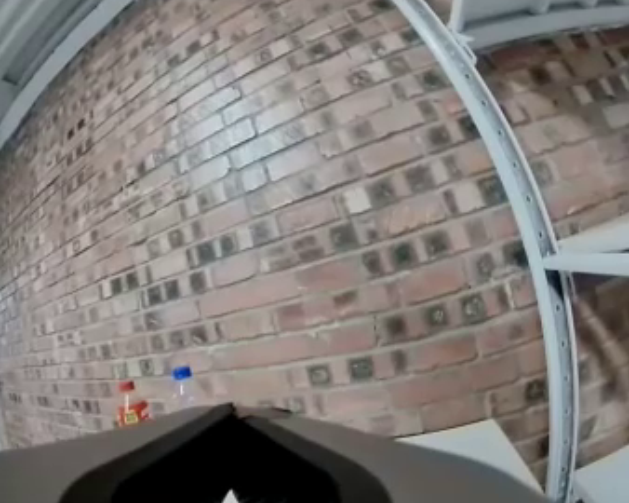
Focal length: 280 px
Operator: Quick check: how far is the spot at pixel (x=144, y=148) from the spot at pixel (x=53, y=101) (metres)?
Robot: About 0.859m.
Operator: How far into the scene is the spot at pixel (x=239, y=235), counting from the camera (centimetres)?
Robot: The spot at pixel (x=239, y=235) sits about 60.4cm away.
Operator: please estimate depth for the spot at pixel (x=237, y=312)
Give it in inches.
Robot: Around 23.2in.
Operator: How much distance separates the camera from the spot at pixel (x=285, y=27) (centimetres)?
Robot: Close to 62.7cm.
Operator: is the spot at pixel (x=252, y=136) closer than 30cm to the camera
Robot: No.
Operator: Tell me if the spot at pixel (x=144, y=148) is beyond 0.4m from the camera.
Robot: Yes.
